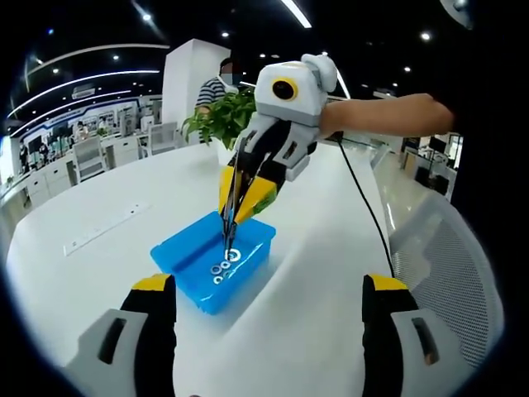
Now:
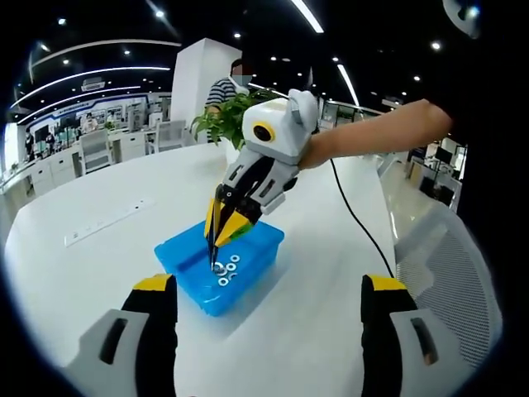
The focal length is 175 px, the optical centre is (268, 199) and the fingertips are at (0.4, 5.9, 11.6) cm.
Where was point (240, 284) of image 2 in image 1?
[236, 282]
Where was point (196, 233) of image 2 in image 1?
[192, 232]
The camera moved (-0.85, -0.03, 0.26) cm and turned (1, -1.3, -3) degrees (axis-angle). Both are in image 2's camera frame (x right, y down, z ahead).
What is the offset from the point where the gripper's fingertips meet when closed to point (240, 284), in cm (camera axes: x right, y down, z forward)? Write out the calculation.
In image 1: (236, 282)
Lens distortion: small
With the camera's turn undone = (236, 282) rotated by (-1, 1.3, 3) degrees = (235, 284)
Shift in x = 235 - 240 = -5 px, too small to triangulate
Depth ≈ 20.2 cm
Right of the camera ≈ -3.5 cm
Down from the camera ≈ 10.9 cm
From the fingertips = (right, down, depth) - fingertips = (-3.5, 10.9, 20.2) - (0.4, 5.9, 11.6) = (-3.9, 5.0, 8.6) cm
Would the fingertips close on that exact spot? no
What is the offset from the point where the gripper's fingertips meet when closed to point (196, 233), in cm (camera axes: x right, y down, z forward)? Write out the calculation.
In image 1: (192, 232)
Lens distortion: small
With the camera's turn undone = (192, 232) rotated by (-1, 1.3, 3) degrees = (195, 231)
Shift in y = 231 - 233 = -2 px, too small to triangulate
Depth ≈ 26.3 cm
Right of the camera ≈ -11.7 cm
Down from the camera ≈ 5.6 cm
From the fingertips = (right, down, depth) - fingertips = (-11.7, 5.6, 26.3) - (0.4, 5.9, 11.6) = (-12.1, -0.3, 14.7) cm
Would the fingertips close on that exact spot? no
